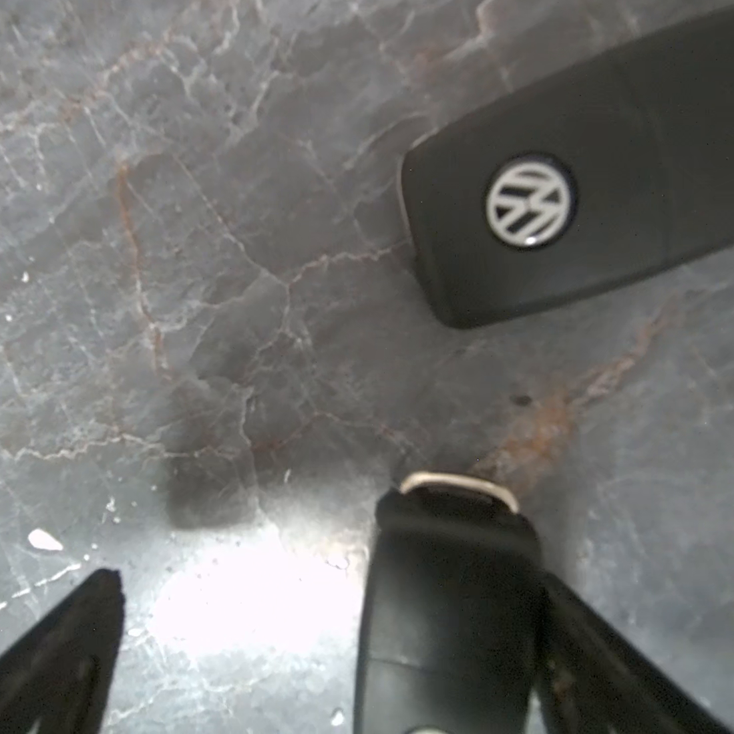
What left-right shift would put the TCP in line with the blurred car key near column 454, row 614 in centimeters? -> right 2.1
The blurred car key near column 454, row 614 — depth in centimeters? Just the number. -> 7.7
